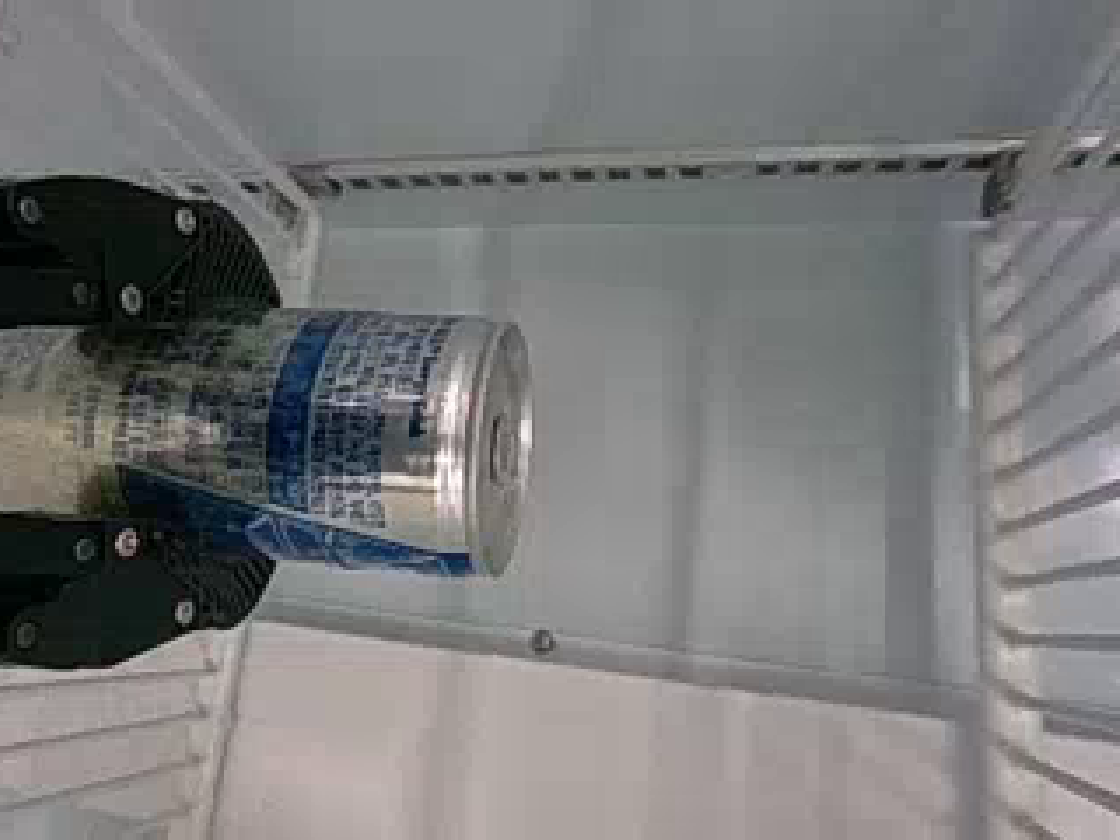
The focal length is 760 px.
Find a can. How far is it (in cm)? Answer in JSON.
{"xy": [313, 432], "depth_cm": 15.4}
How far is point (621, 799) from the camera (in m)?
0.265
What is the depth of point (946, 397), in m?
0.287
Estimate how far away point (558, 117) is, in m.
0.275
